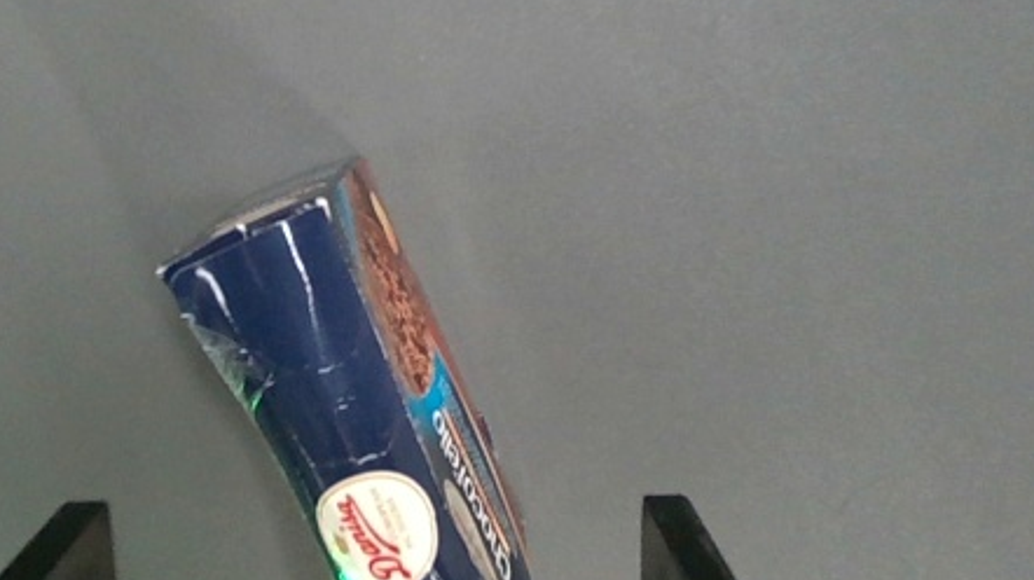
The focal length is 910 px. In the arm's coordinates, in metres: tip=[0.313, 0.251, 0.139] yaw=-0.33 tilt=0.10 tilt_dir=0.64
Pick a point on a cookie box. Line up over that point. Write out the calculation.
Cookie box: at (375, 468)
Going straight down, the gripper lands at: (371, 429)
Error right in the image ≈ 0.001 m
Error up in the image ≈ -0.009 m
Image right, in the arm's axes = (cos(yaw), sin(yaw)) = (cos(-0.33), sin(-0.33)) = (0.946, -0.324)
Image up, in the arm's axes = (-sin(yaw), cos(yaw)) = (0.324, 0.946)
Move = error right × image right + error up × image up = 0.001 × (0.946, -0.324) + (-0.009) × (0.324, 0.946) = (-0.002, -0.009) m
Target = tip + move = (0.313, 0.251) + (-0.002, -0.009) = (0.311, 0.242) m
Distance to move = √((-0.002)² + (-0.009)²) = 0.009 m
Already lined up (within 0.02 m)? 0.009 < 0.02, so yes
